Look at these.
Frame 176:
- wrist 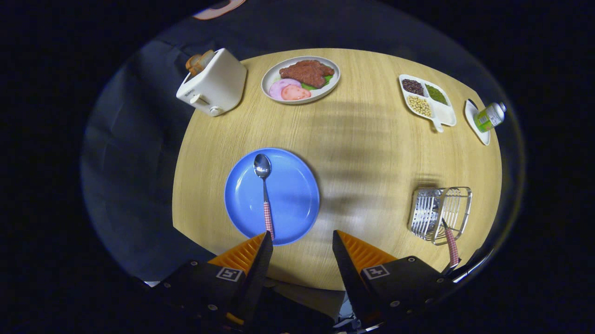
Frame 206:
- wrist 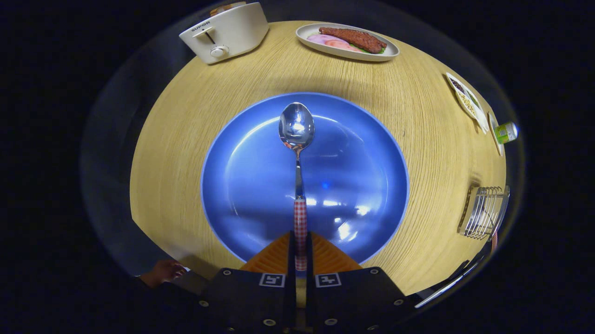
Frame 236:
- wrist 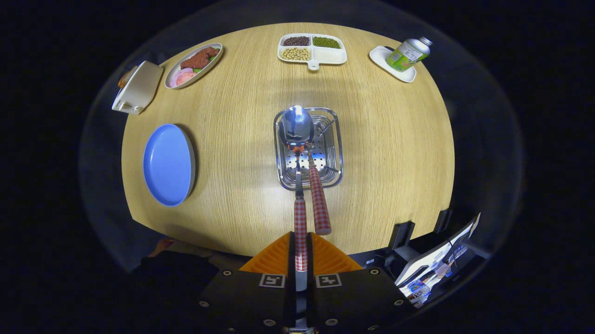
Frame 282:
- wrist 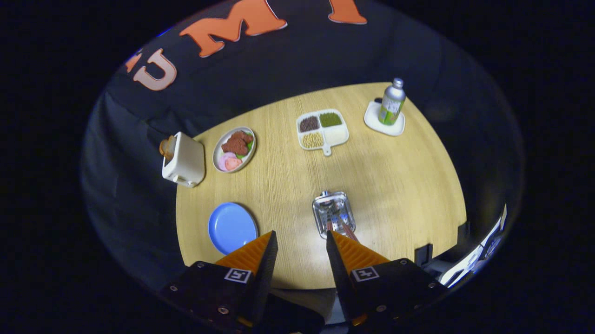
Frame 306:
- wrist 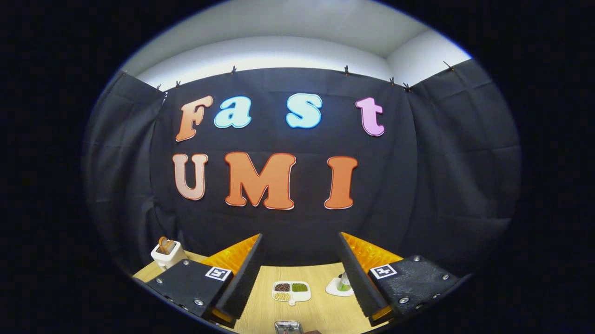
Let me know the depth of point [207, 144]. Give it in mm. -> Roughly 679 mm.
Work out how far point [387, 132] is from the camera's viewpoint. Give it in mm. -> Depth: 713 mm.
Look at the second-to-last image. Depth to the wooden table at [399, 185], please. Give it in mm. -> Close to 346 mm.
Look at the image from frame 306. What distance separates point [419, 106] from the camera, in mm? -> Looks like 634 mm.
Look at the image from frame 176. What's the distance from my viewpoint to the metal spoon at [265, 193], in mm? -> It's roughly 307 mm from the lens.
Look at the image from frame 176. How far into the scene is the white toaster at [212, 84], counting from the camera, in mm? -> It's 256 mm away.
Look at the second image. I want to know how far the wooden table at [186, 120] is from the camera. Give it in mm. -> Close to 193 mm.
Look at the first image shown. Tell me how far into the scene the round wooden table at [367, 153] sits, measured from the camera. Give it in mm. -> Maybe 272 mm.
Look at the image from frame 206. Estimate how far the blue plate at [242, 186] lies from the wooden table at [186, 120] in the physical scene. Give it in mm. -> They're about 182 mm apart.
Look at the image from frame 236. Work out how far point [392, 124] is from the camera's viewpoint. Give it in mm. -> Maybe 258 mm.
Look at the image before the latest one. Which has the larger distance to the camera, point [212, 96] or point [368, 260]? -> Point [212, 96] is the farther one.
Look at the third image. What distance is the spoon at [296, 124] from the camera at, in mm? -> It's 150 mm away.
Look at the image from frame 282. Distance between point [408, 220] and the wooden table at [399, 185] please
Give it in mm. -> Estimated: 111 mm.
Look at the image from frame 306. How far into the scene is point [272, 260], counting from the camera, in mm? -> Depth: 714 mm.
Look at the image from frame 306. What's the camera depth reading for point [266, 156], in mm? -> It's 692 mm away.
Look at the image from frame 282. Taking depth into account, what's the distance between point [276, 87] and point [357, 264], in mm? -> About 700 mm, straight-line.
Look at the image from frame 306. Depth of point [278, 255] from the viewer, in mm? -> Depth: 714 mm.
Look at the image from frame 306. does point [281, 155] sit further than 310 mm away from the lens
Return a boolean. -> true
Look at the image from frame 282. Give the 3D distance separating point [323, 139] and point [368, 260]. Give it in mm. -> Roughly 415 mm.
